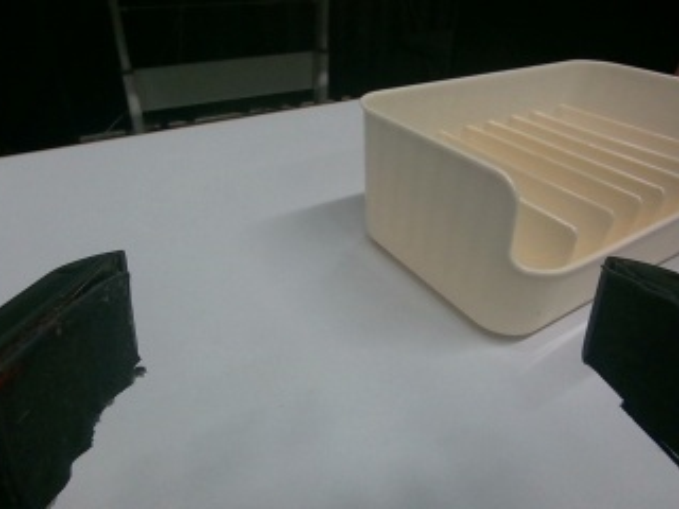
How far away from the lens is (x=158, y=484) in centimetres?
17.3

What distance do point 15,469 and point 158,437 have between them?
5.71 inches

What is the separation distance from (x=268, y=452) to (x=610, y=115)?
34.3 centimetres

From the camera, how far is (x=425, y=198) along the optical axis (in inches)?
9.44

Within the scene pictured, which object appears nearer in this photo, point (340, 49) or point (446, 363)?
point (446, 363)

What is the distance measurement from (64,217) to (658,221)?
37.6cm

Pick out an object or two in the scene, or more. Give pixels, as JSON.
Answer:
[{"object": "rack", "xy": [556, 181]}]

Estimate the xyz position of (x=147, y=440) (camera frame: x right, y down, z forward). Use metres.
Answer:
(-0.080, 0.078, 0.188)

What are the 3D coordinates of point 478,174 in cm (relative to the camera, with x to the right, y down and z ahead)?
(6.0, -3.4, 20.3)

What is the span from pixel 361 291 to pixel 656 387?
199 mm

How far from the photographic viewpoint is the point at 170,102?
1.75 m

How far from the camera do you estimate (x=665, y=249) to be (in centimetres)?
28.0

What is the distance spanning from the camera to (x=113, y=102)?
1545 millimetres

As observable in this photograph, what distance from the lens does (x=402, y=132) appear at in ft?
0.77

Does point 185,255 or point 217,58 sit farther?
point 217,58

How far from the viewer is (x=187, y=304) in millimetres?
257

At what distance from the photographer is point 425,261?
0.866 ft

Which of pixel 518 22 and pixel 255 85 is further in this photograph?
pixel 255 85
